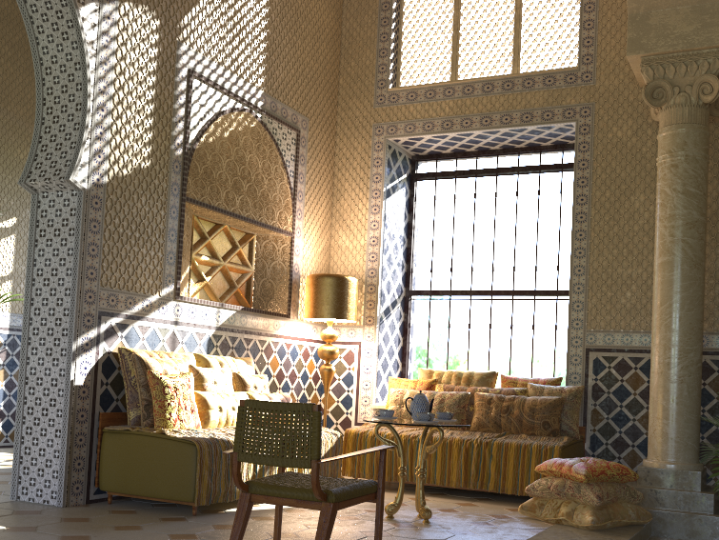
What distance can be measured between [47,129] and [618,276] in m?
7.01

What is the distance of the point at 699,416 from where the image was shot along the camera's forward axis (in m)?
9.54

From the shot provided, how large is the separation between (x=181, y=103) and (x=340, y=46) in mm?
4158

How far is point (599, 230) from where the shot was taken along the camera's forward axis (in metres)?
11.1

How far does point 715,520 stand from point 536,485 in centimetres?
199

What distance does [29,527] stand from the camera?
23.0ft

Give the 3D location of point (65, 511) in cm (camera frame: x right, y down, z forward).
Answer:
(-276, 227, 783)

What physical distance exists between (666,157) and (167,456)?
6575mm

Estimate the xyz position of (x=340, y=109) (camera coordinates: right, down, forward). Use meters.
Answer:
(-0.29, -2.45, 13.15)

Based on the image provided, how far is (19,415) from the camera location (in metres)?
8.42

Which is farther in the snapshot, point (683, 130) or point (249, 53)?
point (249, 53)

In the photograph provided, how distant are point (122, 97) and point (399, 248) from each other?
17.4 ft

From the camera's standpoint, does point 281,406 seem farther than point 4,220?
No

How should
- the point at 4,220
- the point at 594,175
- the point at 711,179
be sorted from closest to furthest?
1. the point at 711,179
2. the point at 594,175
3. the point at 4,220

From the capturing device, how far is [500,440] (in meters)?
10.0

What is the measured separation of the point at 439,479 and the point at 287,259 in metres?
3.75

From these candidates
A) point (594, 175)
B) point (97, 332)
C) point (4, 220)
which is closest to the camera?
point (97, 332)

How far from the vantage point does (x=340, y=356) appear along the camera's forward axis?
1256 centimetres

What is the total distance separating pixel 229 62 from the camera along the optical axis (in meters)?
10.7

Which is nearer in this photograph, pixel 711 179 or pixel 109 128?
pixel 109 128

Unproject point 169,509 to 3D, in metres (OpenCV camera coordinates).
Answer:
(-1.88, 2.37, 8.26)

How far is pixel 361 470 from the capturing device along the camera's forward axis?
10.7 metres

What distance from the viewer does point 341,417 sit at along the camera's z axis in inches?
488
